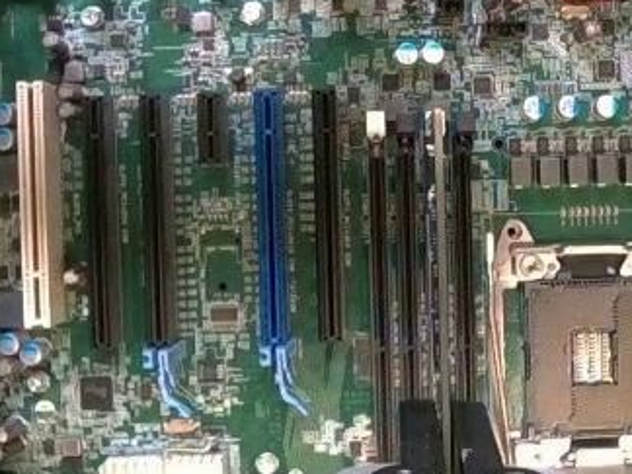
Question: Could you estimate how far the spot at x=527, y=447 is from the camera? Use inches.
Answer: 11 in

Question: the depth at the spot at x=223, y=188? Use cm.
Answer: 29 cm

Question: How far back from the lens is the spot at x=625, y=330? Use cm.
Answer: 28 cm

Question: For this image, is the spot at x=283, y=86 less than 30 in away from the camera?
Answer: yes

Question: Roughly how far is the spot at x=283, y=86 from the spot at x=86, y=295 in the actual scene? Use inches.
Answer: 4 in

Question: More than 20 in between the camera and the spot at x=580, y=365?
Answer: no

